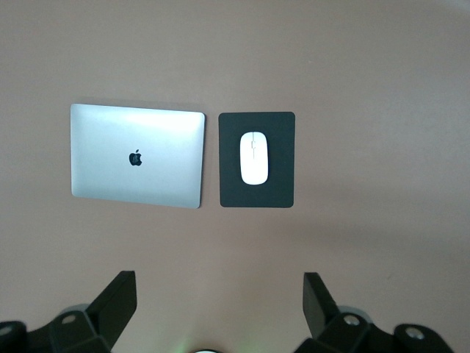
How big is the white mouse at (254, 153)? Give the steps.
Real span ≈ 11.3 cm
Edges: (254, 132), (254, 184)
Span in pixels = 184 - 132 = 52 px
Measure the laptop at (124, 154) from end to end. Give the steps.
Real span ≈ 30.5 cm
Edges: (71, 151), (202, 160)
Span in pixels = √((202 - 71)² + (160 - 151)²) = 131 px
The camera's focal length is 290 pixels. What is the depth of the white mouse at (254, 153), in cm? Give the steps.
Depth = focal length × real span / span in pixels = 290 × 11.3 / 52 = 63.0 cm
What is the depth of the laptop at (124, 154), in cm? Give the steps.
Depth = focal length × real span / span in pixels = 290 × 30.5 / 131 = 67.5 cm
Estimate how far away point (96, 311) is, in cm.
11.4
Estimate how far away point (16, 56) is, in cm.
62.9
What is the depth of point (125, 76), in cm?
61.8
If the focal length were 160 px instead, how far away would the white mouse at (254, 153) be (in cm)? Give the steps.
Depth = focal length × real span / span in pixels = 160 × 11.3 / 52 = 34.8 cm
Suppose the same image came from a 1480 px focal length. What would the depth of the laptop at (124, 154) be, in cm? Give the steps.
Depth = focal length × real span / span in pixels = 1480 × 30.5 / 131 = 344.6 cm
